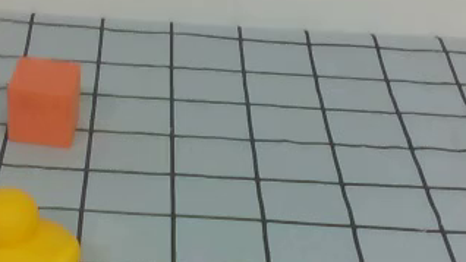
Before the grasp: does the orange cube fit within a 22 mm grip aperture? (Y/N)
N

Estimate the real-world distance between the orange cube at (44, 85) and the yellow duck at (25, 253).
~124 mm

